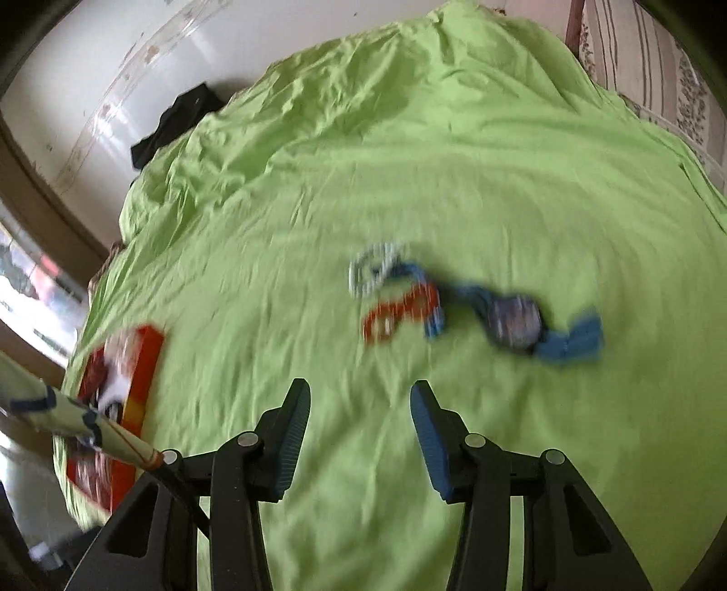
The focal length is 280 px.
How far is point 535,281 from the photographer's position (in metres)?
0.16

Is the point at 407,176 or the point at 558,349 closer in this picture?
the point at 558,349

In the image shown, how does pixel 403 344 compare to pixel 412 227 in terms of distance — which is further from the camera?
pixel 412 227

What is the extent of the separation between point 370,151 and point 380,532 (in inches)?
16.34

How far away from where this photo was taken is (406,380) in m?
0.17

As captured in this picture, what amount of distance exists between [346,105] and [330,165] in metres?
0.11

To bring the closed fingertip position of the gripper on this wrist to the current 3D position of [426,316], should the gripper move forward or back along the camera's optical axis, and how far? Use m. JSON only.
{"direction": "forward", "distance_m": 0.051}

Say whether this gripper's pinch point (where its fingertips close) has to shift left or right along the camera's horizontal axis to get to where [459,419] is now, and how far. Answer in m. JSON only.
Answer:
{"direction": "right", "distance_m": 0.033}

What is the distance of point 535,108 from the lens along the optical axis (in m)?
0.21

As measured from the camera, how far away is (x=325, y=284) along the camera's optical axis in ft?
0.80

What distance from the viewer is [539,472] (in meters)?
0.06

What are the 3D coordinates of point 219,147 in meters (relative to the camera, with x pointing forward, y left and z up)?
(0.418, 0.267, 0.317)

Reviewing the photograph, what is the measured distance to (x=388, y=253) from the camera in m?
0.23

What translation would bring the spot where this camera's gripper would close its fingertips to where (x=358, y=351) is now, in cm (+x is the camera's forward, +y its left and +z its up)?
(6.7, 0.2, 1.0)

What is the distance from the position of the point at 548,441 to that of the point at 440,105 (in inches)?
15.65

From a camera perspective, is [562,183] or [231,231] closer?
[562,183]

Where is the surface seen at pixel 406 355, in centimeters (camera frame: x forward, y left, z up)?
(18.0, -3.1, -2.7)

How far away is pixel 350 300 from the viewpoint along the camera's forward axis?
0.23m

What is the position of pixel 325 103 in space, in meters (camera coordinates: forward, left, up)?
(0.355, 0.054, 0.337)

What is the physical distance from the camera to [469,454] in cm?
6.8

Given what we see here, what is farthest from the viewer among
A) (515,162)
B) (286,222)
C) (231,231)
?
(231,231)

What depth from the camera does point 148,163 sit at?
482 mm

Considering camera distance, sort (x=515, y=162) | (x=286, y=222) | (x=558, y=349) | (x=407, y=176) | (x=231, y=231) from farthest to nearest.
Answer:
(x=231, y=231) → (x=286, y=222) → (x=407, y=176) → (x=515, y=162) → (x=558, y=349)

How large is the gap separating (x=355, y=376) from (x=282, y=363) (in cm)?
6.6

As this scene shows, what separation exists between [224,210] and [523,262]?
0.46 metres

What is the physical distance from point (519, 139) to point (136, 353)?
53.0cm

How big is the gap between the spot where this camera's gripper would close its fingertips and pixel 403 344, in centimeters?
6.4
